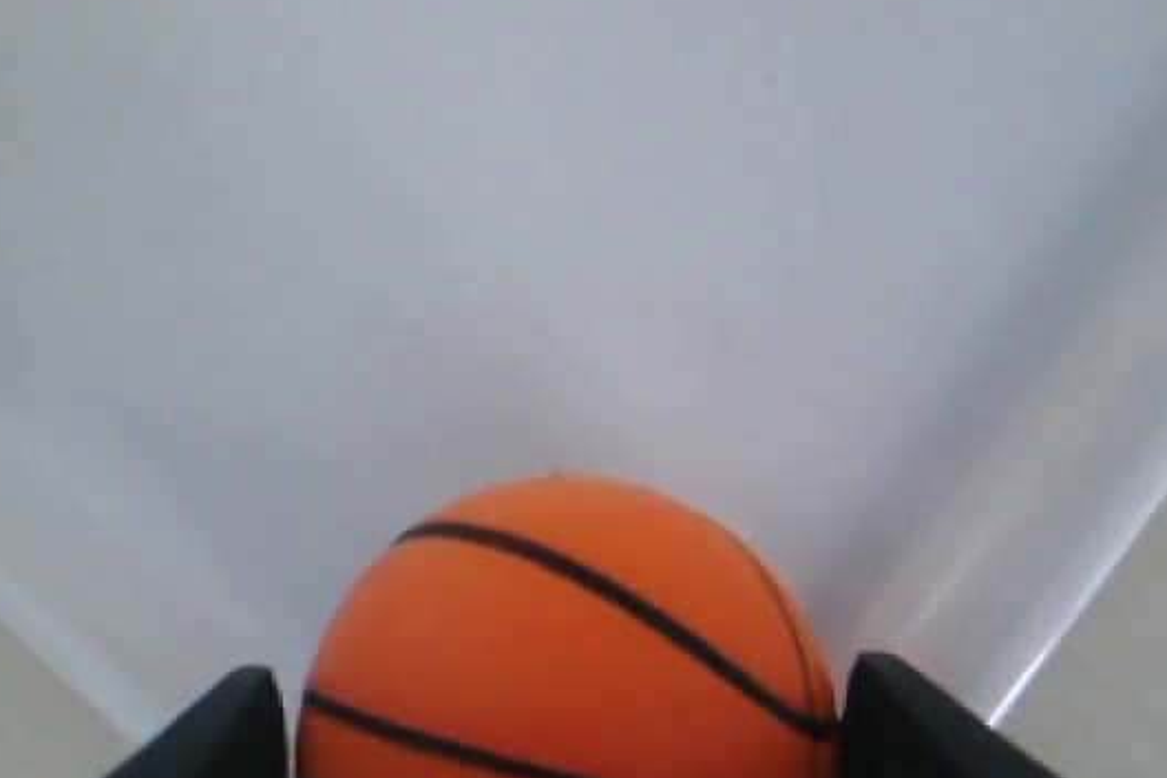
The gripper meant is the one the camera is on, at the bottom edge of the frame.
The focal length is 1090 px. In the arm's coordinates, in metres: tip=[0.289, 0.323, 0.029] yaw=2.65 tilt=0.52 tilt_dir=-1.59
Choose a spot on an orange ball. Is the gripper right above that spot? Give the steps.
Orange ball: at (560, 626)
Where the gripper would land: (577, 756)
Gap right in the picture ≈ 0.003 m
Gap up in the picture ≈ 0.015 m
Picture right, in the arm's axes = (cos(yaw), sin(yaw)) = (cos(2.65), sin(2.65)) = (-0.882, 0.472)
Picture up, in the arm's axes = (-sin(yaw), cos(yaw)) = (-0.472, -0.882)
Move = gap right × picture right + gap up × picture up = 0.003 × (-0.882, 0.472) + 0.015 × (-0.472, -0.882) = (-0.010, -0.012) m
Target = tip + move = (0.289, 0.323) + (-0.010, -0.012) = (0.279, 0.311) m
Distance to move = √((-0.010)² + (-0.012)²) = 0.016 m
Lined up (within 0.02 m)? 0.016 < 0.02, so yes
